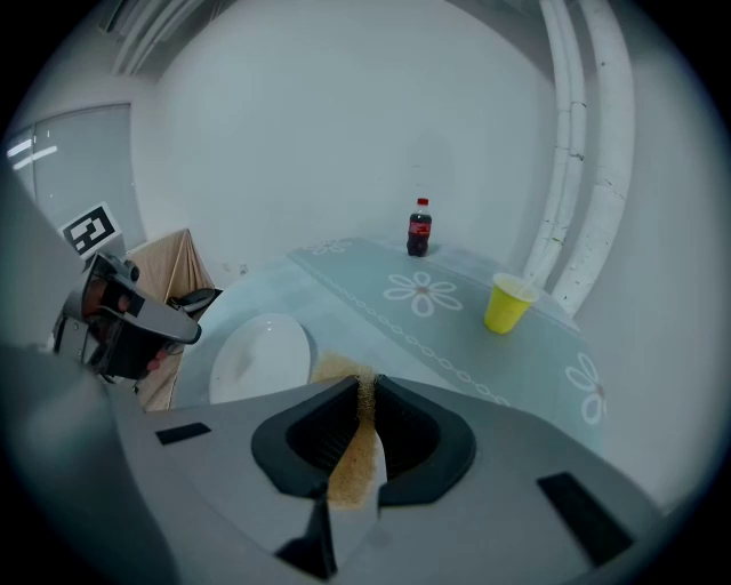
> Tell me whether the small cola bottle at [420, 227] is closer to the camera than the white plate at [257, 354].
Nope.
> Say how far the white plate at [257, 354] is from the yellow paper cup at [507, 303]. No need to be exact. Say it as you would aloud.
Three hundred forty-three millimetres.
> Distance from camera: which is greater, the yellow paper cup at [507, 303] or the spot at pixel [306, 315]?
The spot at pixel [306, 315].
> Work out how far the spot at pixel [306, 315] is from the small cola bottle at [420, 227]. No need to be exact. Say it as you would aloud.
Three hundred fifty-eight millimetres.
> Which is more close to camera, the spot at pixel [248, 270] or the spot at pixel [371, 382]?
The spot at pixel [371, 382].
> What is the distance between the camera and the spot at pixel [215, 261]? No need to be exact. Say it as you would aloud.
One thousand two hundred seventy-three millimetres.
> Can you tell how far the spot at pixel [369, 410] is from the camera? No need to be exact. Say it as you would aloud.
Ninety-eight millimetres.
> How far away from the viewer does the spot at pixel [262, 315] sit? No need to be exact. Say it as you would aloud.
Two hundred forty-four millimetres.
